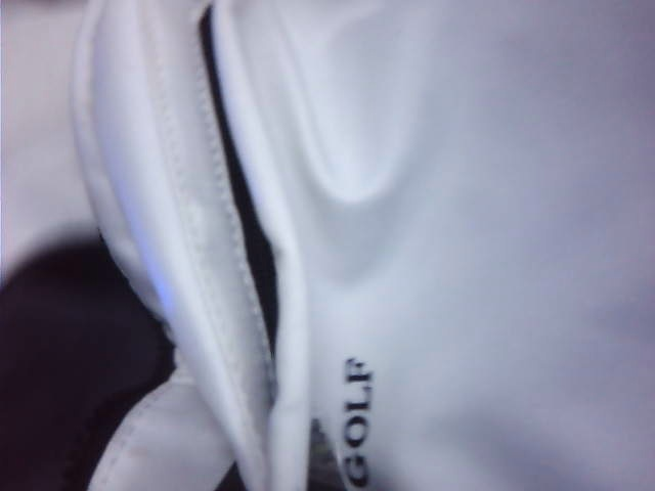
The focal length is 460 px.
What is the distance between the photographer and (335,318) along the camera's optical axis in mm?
118

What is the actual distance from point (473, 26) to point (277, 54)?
60 millimetres

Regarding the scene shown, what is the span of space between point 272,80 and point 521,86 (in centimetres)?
7.4

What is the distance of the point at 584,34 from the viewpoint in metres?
0.138

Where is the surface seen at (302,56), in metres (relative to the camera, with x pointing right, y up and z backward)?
(-0.009, 0.057, -0.143)

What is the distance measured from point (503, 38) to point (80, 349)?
6.17 inches

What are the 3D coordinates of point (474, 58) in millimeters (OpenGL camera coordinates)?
(43, 57, -143)

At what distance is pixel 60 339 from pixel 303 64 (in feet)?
0.358

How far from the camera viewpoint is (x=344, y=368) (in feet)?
0.374

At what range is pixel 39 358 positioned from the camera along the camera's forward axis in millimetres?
135

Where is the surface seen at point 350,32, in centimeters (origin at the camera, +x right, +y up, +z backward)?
(0.5, 6.7, -14.8)

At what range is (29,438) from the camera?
131 millimetres

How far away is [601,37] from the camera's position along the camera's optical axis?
0.137 meters

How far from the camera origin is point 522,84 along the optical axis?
0.140 m

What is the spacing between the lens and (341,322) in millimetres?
118

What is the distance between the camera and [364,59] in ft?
0.484
